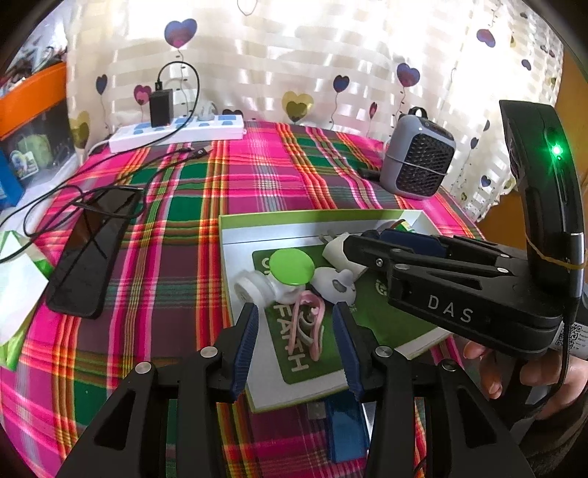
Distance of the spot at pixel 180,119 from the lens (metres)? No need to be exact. Roughly 0.33m from the viewpoint.
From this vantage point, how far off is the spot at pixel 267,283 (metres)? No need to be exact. Depth: 0.16m.
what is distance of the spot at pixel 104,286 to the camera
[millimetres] That's 139mm.
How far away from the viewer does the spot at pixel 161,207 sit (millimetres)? 212mm or so.
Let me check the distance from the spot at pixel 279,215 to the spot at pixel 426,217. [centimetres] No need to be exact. approx 18cm
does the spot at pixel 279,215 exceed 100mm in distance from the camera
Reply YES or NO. YES.
